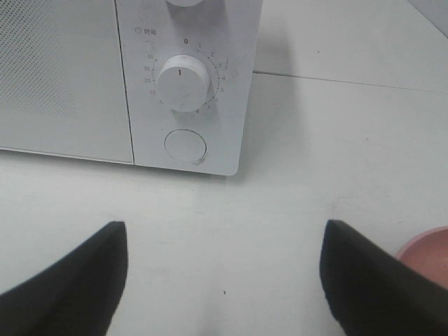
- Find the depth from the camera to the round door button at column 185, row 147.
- Its depth is about 29.8cm.
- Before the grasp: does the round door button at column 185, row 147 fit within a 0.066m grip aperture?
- yes
